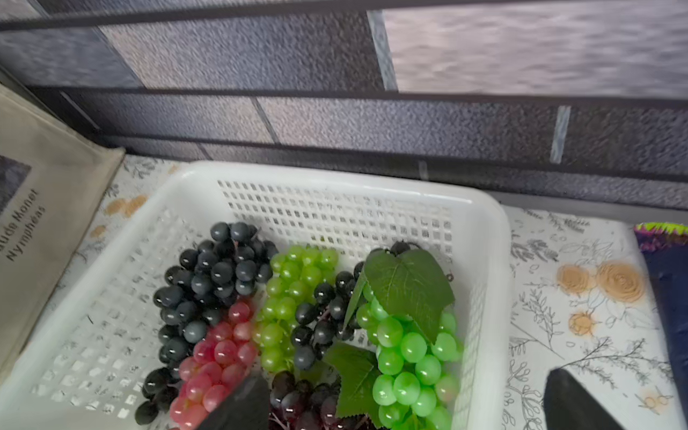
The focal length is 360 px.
Input: Depth reading at the basket seen at <355, 190>?
(A) 47.0 inches
(B) 12.8 inches
(C) 24.5 inches
Output: (B)
Input: How far apart, point to point, are the basket seen at <355, 190> and the surface at <656, 86>?
(A) 2.5 inches
(B) 5.2 inches
(C) 22.3 inches
(D) 10.8 inches
Output: (D)
Input: How far back from the surface at <310, 369> is the surface at <300, 240> along the optical axis?
(A) 24.0 inches
(B) 3.2 inches
(C) 12.3 inches
(D) 6.3 inches
Output: (B)
